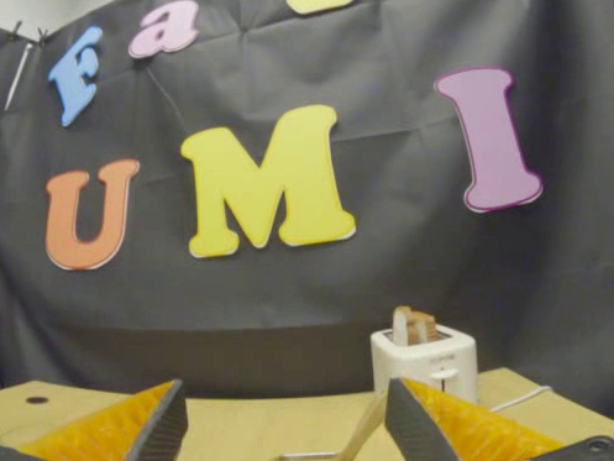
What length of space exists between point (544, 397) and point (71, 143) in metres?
1.350

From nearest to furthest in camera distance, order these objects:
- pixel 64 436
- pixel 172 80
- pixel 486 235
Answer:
pixel 64 436 → pixel 486 235 → pixel 172 80

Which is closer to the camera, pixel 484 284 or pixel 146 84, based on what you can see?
pixel 484 284

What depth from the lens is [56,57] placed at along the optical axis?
1.141 metres

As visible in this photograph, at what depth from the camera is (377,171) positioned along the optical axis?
0.751 m

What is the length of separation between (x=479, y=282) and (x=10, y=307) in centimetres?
123.4

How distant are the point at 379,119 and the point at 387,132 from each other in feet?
0.122

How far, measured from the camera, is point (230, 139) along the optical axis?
865 millimetres

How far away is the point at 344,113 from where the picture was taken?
793mm

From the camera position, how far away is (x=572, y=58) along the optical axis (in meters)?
0.641

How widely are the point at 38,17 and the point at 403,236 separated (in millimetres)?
2166

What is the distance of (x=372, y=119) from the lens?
77.1 cm

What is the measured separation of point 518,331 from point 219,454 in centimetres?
57.6

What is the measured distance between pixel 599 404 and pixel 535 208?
1.545ft

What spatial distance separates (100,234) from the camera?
0.925 m

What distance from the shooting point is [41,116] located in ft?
3.601

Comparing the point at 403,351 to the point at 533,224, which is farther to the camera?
the point at 533,224

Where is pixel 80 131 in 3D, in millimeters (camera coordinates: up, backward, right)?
(338, -1036, -661)

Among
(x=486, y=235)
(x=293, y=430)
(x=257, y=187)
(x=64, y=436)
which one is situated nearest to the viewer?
(x=64, y=436)

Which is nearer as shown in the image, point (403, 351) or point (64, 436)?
point (64, 436)

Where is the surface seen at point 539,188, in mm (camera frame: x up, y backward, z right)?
(89, -655, 426)

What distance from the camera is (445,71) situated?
733mm

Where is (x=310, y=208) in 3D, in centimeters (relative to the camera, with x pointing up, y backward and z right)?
(5.0, -78.2, 0.8)
